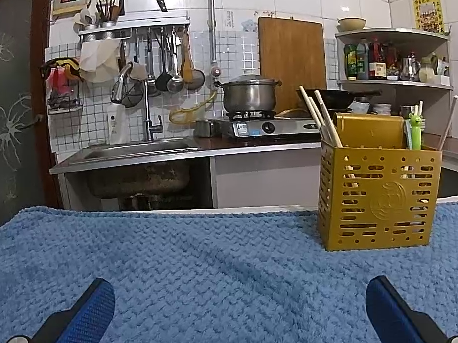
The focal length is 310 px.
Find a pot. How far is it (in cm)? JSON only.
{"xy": [251, 93], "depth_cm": 129.8}
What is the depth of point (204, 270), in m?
0.332
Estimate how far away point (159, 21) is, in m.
1.359
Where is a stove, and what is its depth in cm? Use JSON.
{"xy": [239, 126], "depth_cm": 120.7}
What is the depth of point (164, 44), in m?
1.418
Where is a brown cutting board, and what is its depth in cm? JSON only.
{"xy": [292, 46], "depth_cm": 165.7}
